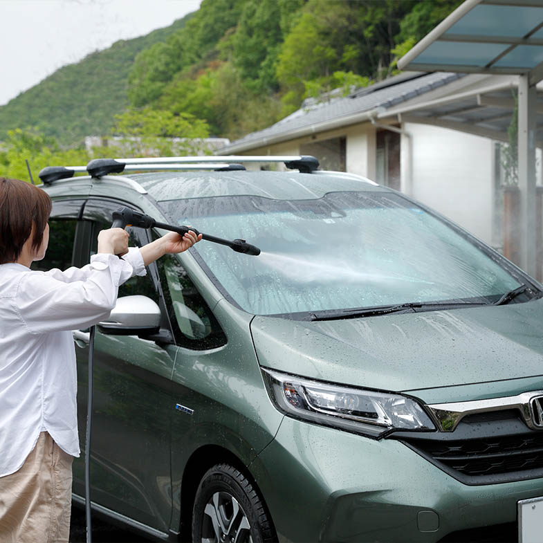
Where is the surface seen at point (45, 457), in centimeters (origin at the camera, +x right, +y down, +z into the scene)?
(-65, 54, 232)

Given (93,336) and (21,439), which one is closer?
(21,439)

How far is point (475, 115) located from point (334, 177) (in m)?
8.44

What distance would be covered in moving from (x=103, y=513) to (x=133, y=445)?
517 mm

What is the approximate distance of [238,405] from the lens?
269 cm

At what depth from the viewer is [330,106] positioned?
23.9 metres

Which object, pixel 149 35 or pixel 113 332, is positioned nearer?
pixel 113 332

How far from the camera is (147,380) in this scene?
3.18 metres

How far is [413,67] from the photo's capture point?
7.72m

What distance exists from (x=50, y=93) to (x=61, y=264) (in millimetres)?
53380

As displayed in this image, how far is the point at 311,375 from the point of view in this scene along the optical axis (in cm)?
258

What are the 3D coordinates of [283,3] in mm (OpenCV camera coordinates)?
(962, -20733, 62438)

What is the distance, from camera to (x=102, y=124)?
5556 cm

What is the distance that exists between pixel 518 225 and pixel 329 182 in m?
4.70

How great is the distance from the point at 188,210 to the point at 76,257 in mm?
839

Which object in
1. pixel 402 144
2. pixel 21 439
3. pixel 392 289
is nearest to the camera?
pixel 21 439

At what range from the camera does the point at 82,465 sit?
3.67 m

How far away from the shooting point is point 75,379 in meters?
2.48

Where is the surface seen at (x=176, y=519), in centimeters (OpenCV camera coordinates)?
(-36, 93, 305)

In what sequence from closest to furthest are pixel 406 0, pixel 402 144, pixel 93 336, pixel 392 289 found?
pixel 93 336
pixel 392 289
pixel 402 144
pixel 406 0

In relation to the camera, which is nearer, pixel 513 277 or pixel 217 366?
pixel 217 366

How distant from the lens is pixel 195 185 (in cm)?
375

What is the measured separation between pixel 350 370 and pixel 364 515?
448 millimetres
